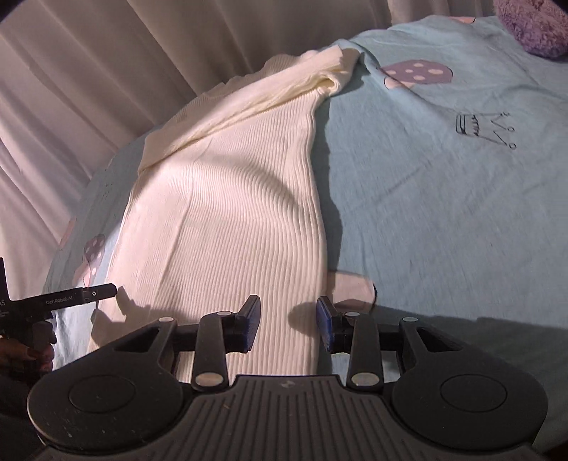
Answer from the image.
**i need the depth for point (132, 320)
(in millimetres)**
259 mm

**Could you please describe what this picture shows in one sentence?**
A cream piece of fabric is laid out on a blue patterned sheet in front of a curtain, with black gripper fingers at the bottom and another black gripper at the left edge.

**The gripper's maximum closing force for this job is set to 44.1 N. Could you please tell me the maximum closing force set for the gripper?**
44.1 N

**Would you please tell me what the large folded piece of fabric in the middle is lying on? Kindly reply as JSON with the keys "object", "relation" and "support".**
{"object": "folded fabric", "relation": "on", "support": "patterned sheet"}

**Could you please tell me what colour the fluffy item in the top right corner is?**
The fluffy item is purple.

